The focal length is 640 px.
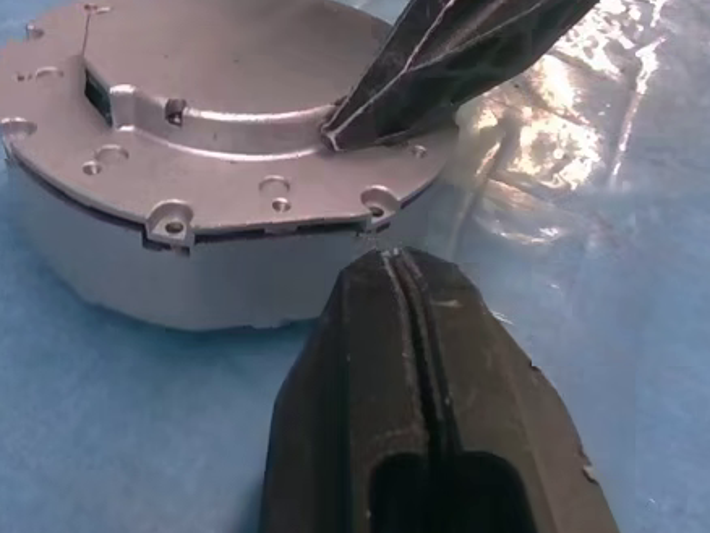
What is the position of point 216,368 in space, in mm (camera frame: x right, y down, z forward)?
(-28, 20, 129)

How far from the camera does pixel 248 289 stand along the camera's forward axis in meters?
0.111

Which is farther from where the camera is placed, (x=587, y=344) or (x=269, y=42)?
(x=587, y=344)

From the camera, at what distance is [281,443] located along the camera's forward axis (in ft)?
0.216

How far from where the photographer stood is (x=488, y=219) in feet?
0.554

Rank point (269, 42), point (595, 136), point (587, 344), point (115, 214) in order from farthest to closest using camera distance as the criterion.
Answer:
point (595, 136), point (587, 344), point (269, 42), point (115, 214)

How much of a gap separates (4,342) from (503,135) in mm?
145

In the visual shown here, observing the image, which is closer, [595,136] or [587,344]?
[587,344]

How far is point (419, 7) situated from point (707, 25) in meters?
0.212

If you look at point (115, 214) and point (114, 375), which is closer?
point (115, 214)

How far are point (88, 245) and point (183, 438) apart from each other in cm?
4.0

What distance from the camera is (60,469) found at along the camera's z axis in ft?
0.363

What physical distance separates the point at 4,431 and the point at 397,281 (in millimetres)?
80

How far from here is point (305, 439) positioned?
2.55 inches

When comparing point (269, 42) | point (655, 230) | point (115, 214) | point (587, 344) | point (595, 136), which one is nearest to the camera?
point (115, 214)

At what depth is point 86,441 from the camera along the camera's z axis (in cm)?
11.5

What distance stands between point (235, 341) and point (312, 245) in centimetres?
3.7

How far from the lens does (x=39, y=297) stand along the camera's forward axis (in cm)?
13.3

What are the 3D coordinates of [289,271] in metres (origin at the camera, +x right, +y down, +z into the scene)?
(-0.011, 0.001, 0.110)

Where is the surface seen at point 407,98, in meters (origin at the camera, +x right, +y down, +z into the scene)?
(0.009, -0.029, 0.110)

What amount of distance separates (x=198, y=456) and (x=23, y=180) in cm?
5.7

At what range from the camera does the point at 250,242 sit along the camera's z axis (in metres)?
0.102

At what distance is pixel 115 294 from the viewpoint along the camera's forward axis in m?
0.113
